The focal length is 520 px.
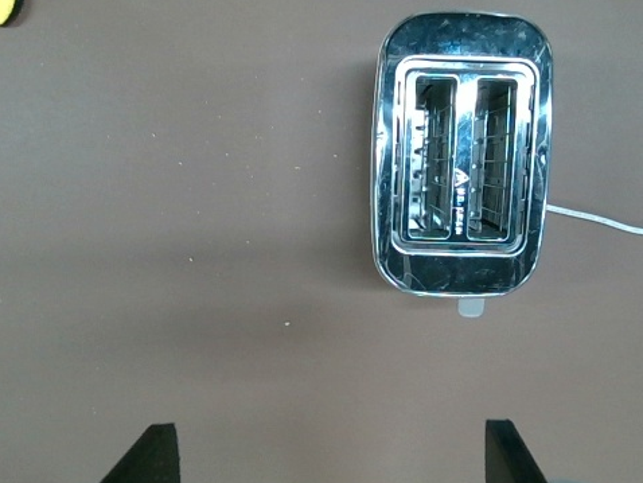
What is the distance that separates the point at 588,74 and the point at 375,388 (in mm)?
462

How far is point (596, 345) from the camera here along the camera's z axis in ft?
2.07

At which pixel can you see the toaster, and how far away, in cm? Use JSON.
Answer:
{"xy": [464, 174], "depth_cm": 45.1}

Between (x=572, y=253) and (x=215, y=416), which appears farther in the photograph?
(x=215, y=416)

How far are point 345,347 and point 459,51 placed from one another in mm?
386

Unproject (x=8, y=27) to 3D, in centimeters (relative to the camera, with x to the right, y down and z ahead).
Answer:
(-36.5, -25.1, 63.9)

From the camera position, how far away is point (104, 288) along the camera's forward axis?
67.9cm

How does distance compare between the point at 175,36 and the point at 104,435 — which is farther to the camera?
the point at 104,435

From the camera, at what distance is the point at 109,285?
0.68m

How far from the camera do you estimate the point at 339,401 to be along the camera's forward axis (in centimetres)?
67.4

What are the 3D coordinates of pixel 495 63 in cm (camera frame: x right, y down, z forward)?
(14.7, -15.0, 42.6)

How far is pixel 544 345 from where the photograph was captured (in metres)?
0.64

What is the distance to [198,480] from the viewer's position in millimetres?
709

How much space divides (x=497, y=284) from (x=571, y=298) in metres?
0.23

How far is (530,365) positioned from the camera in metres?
0.64

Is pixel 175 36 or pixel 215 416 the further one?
pixel 215 416

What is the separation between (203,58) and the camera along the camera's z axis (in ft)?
2.04

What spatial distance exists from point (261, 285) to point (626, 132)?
479 millimetres
